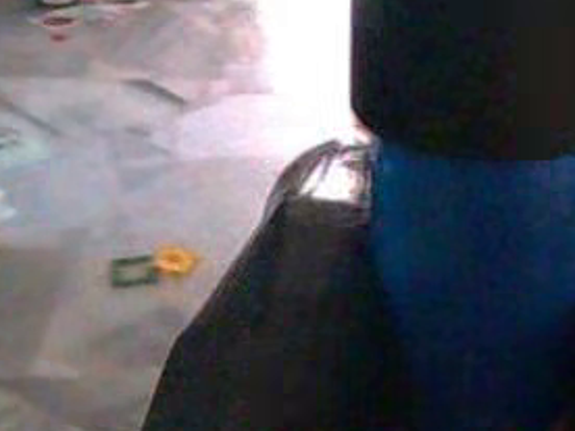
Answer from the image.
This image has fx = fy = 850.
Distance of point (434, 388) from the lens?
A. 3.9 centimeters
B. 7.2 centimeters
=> B.
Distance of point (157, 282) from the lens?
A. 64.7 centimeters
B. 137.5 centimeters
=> B.
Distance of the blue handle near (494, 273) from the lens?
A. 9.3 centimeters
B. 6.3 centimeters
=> B.
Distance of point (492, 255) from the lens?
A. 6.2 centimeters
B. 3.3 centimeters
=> A.
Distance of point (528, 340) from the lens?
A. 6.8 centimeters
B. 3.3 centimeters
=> A.
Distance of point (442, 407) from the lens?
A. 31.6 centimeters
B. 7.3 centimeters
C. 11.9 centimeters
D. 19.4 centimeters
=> B.
